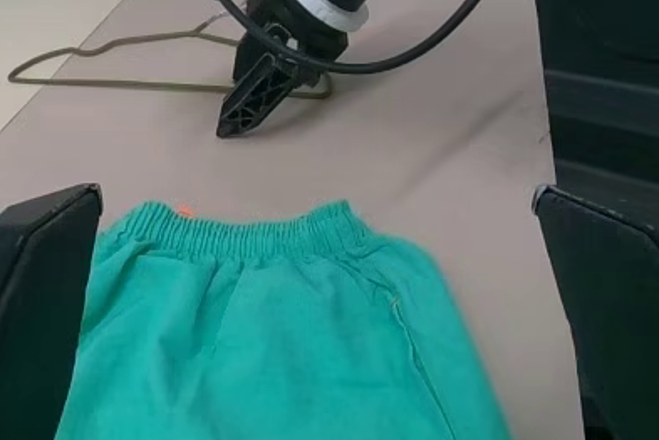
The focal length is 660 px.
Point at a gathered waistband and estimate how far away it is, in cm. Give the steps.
Position in the image: (331, 230)
Edges: (109, 230), (371, 230)
Size in the image = 371 - 109 = 262 px
True size ≈ 13.4 cm
Distance from the camera = focal length × true size / size in the image = 660 × 13.4 / 262 = 33.8 cm
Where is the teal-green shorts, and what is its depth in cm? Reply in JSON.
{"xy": [282, 402], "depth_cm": 27.2}
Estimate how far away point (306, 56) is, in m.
0.39
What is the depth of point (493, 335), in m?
0.29
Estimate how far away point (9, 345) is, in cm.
6.8
